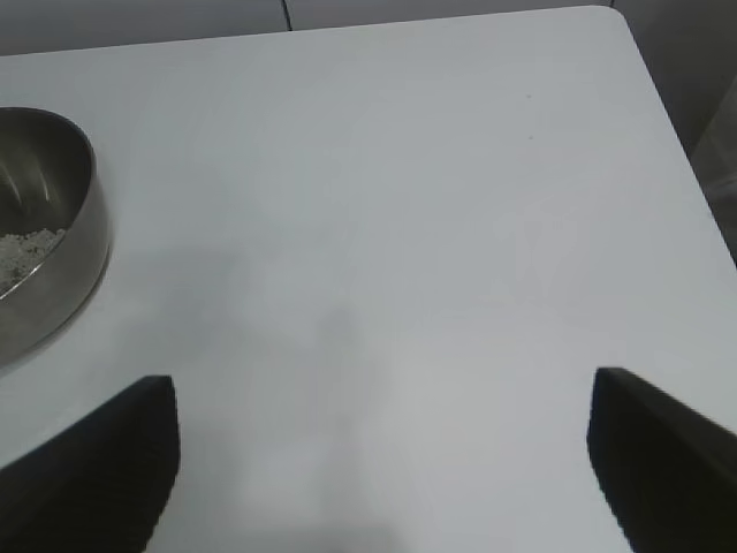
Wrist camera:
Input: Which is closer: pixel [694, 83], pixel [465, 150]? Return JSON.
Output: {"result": "pixel [465, 150]"}
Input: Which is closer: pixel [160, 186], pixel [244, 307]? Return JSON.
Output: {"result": "pixel [244, 307]"}
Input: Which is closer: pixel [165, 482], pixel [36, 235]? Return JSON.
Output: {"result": "pixel [165, 482]"}
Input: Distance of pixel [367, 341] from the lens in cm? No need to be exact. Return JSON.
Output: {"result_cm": 39}
